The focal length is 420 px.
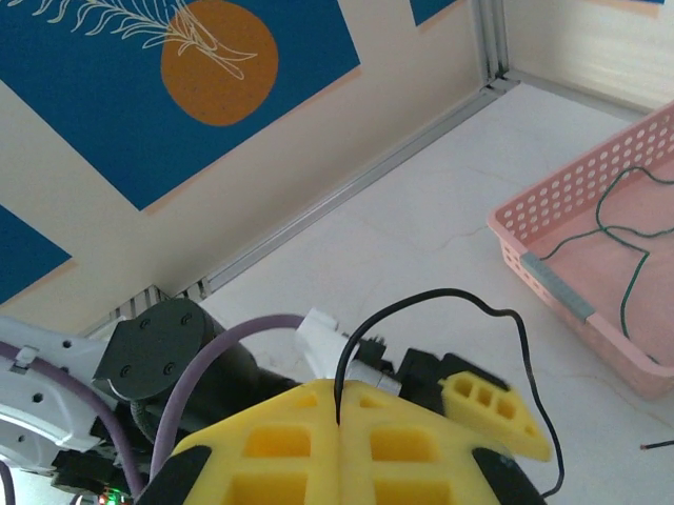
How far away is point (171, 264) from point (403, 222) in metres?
0.40

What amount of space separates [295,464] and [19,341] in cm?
25.4

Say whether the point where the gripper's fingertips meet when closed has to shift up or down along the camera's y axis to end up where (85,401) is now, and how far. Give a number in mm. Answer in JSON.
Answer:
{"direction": "down", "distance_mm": 54}

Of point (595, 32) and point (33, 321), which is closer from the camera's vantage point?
point (595, 32)

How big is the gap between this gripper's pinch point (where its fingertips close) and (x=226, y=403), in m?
0.14

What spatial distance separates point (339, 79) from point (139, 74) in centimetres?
28.7

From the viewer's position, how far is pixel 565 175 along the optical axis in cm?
42.8

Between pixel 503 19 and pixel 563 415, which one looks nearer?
pixel 563 415

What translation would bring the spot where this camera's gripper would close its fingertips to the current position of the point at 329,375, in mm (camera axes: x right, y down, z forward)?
(-4, 20, 85)

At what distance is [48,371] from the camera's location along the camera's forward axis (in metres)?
0.24

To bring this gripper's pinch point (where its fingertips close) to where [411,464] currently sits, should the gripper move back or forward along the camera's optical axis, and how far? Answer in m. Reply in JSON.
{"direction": "back", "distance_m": 0.034}

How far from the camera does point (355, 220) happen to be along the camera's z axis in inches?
24.39

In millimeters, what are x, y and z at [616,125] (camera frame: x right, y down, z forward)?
(370, -167, 538)

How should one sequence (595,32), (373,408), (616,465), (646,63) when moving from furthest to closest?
(595,32)
(646,63)
(616,465)
(373,408)

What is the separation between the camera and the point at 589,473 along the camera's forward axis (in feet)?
1.09

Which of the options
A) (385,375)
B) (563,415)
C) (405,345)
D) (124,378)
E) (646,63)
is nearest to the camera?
(385,375)

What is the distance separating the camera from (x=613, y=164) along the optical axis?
1.450 feet

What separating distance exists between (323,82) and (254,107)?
116 millimetres

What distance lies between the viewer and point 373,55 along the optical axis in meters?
0.65

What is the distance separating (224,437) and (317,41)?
0.63m

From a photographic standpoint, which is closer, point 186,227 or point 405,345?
point 405,345

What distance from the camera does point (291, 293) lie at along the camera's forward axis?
1.898 ft

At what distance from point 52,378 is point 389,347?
326 millimetres

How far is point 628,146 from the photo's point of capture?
433 mm

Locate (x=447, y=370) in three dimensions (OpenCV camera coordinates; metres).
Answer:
(0.062, 0.066, 0.229)

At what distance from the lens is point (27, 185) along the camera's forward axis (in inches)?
21.11

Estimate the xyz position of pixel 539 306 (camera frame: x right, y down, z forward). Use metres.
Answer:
(0.215, 0.057, 0.431)
